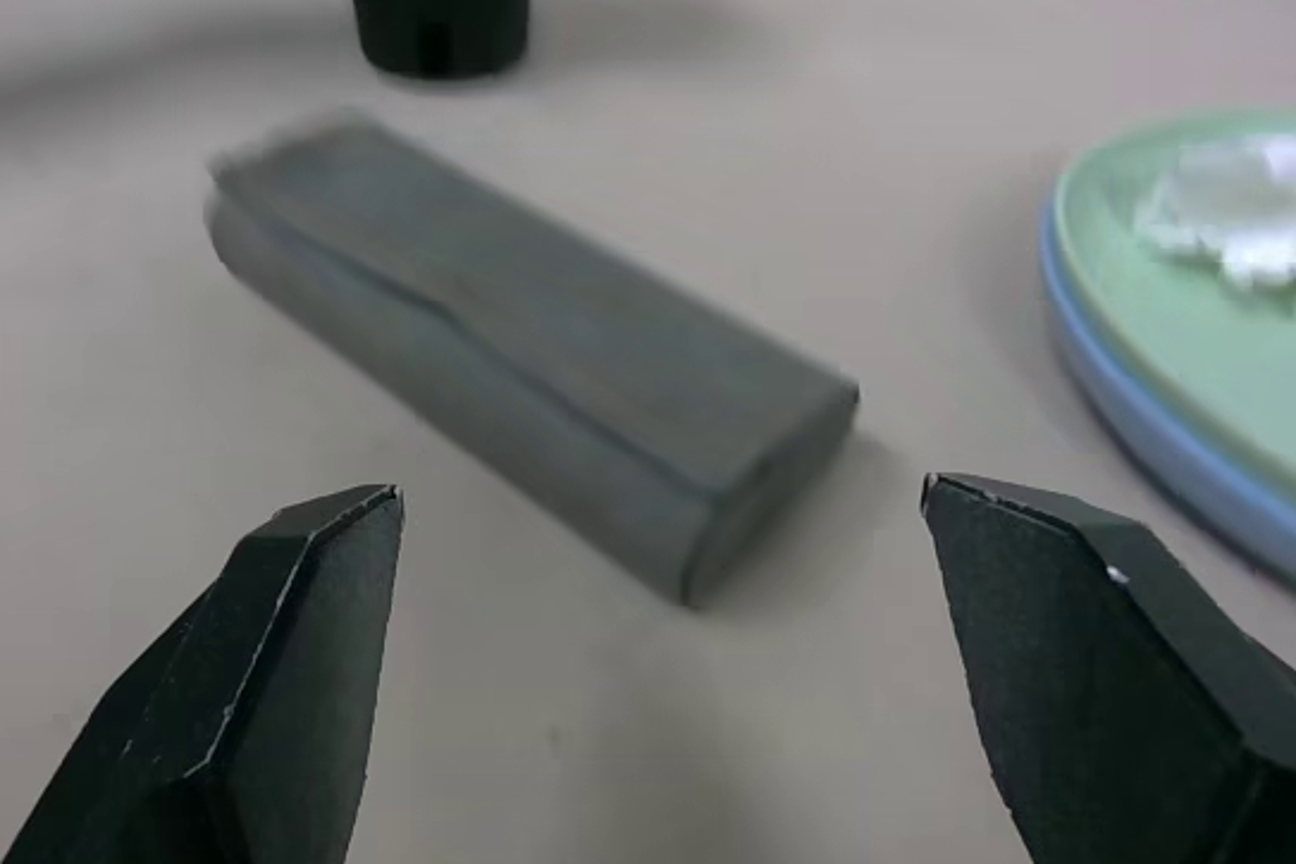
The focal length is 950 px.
Would cropping away the right half of the photo leave the white tissue in it?
Answer:
No.
On which side should I place a label so it sits over the white tissue, left or right?
Answer:
Right.
